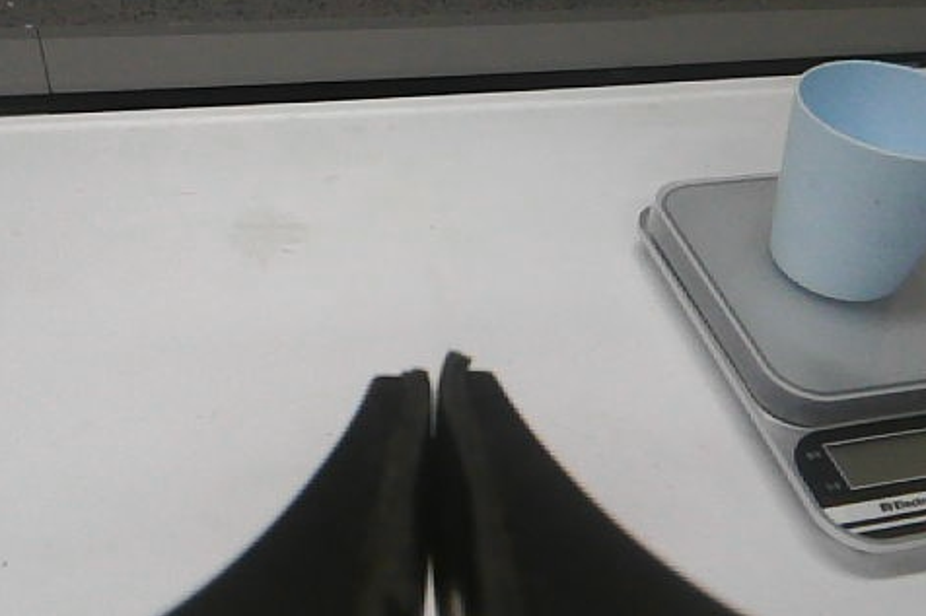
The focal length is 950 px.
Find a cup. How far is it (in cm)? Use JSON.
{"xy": [907, 127], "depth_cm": 40.7}
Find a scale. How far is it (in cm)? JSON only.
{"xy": [903, 405], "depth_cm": 38.1}
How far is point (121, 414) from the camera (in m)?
0.392
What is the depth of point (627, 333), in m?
0.444
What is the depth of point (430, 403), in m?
0.117
